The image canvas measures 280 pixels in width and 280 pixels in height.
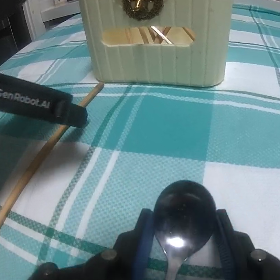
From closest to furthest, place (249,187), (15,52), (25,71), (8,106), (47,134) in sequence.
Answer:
(8,106) → (249,187) → (47,134) → (25,71) → (15,52)

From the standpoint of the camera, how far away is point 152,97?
209 millimetres

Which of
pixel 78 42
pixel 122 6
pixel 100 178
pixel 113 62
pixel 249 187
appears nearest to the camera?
pixel 249 187

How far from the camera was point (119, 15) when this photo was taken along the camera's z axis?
18.1 cm

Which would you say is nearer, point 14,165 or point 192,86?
point 14,165

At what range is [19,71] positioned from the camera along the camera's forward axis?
0.361 meters

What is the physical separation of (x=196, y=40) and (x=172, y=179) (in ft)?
0.424

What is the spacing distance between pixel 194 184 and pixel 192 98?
0.115 meters

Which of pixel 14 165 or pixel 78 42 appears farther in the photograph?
pixel 78 42

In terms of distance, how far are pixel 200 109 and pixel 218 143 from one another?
44 mm

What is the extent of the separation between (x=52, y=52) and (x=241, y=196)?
0.429 metres

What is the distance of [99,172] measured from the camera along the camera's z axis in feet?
0.509

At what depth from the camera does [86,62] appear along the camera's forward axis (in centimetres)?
30.6

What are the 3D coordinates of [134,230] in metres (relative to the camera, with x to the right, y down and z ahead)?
(-0.004, 0.043, 0.094)

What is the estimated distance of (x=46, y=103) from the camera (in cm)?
12.3

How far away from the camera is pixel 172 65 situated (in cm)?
20.5

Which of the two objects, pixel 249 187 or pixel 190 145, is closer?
pixel 249 187

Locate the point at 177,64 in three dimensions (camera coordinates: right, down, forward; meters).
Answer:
(0.035, -0.077, 0.202)

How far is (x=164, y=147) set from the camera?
16.3 centimetres

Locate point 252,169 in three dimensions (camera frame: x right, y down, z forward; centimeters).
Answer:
(8.0, 2.1, 13.5)

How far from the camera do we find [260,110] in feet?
0.583

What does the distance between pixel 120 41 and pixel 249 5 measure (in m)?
0.532

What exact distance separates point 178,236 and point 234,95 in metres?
0.159
